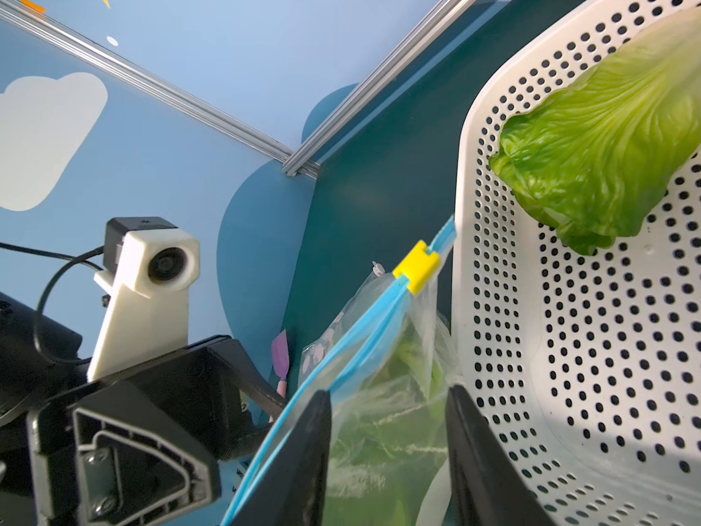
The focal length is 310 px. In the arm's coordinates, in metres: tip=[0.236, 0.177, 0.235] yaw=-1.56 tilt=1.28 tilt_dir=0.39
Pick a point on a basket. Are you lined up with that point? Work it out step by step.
Basket: pixel (641, 359)
Spot straight below the gripper: (644, 449)
Gap right in the image ≈ 0.020 m
Gap up in the image ≈ 0.050 m
Image right, in the arm's axes = (cos(yaw), sin(yaw)) = (cos(-1.56), sin(-1.56)) = (0.011, -1.000)
Image up, in the arm's axes = (-sin(yaw), cos(yaw)) = (1.000, 0.011)
Move = gap right * image right + gap up * image up = 0.020 * (0.011, -1.000) + 0.050 * (1.000, 0.011) = (0.050, -0.019) m
Goal = tip + move = (0.236, 0.177) + (0.050, -0.019) = (0.286, 0.158) m
Distance to move = sqrt(0.050^2 + (-0.019)^2) = 0.053 m
Lined up (within 0.02 m)? 0.053 >= 0.02, so no
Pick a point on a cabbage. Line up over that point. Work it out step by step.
Cabbage: pixel (588, 159)
Spot straight below the gripper: (644, 449)
Gap right in the image ≈ 0.059 m, after correcting for the viewing angle (in raw pixels, the point is left of the landing spot)
Gap up in the image ≈ 0.142 m
Image right, in the arm's axes = (cos(yaw), sin(yaw)) = (cos(-1.56), sin(-1.56)) = (0.011, -1.000)
Image up, in the arm's axes = (-sin(yaw), cos(yaw)) = (1.000, 0.011)
Move = gap right * image right + gap up * image up = 0.059 * (0.011, -1.000) + 0.142 * (1.000, 0.011) = (0.143, -0.057) m
Goal = tip + move = (0.236, 0.177) + (0.143, -0.057) = (0.379, 0.120) m
Distance to move = sqrt(0.143^2 + (-0.057)^2) = 0.154 m
Lined up already (within 0.02 m)? 0.154 >= 0.02, so no
